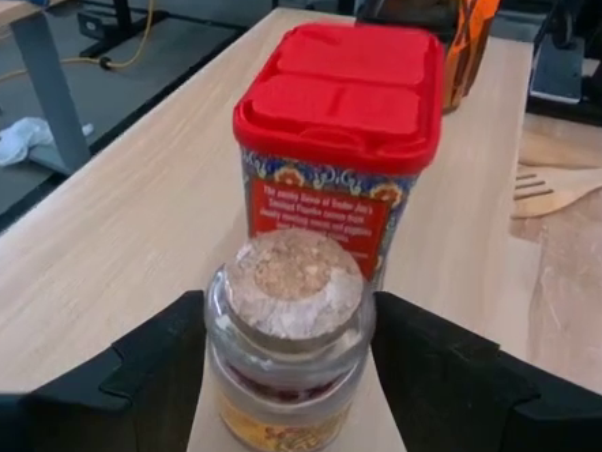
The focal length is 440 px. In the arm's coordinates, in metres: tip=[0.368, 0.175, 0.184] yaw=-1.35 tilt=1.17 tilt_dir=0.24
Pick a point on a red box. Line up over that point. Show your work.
Red box: at (341, 142)
Going straight down, the gripper lands at: (278, 317)
Gap right in the picture ≈ 0.013 m
Gap up in the picture ≈ 0.014 m
Picture right, in the arm's axes = (cos(yaw), sin(yaw)) = (cos(-1.35), sin(-1.35)) = (0.219, -0.976)
Picture up, in the arm's axes = (-sin(yaw), cos(yaw)) = (0.976, 0.219)
Move = gap right * picture right + gap up * picture up = 0.013 * (0.219, -0.976) + 0.014 * (0.976, 0.219) = (0.017, -0.010) m
New position = tip + move = (0.368, 0.175) + (0.017, -0.010) = (0.385, 0.165) m
Distance to move = sqrt(0.017^2 + (-0.010)^2) = 0.01972 m
Lined up before moving (within 0.02 m)? 0.01972 < 0.02, so yes
